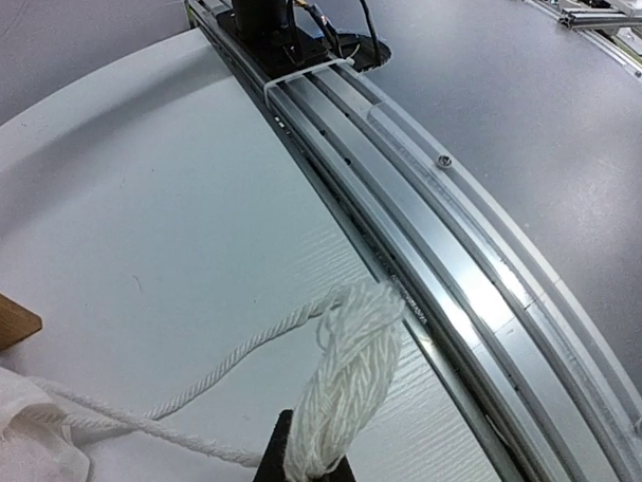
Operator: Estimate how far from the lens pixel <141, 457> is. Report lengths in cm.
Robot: About 17.4 centimeters.
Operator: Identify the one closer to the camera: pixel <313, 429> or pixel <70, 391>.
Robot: Pixel <313, 429>.
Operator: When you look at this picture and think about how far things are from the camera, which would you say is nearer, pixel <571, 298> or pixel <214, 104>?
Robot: Pixel <571, 298>.
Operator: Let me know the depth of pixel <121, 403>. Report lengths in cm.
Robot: About 19.2 centimeters.
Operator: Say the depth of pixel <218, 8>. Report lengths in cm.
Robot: About 44.6 centimeters.
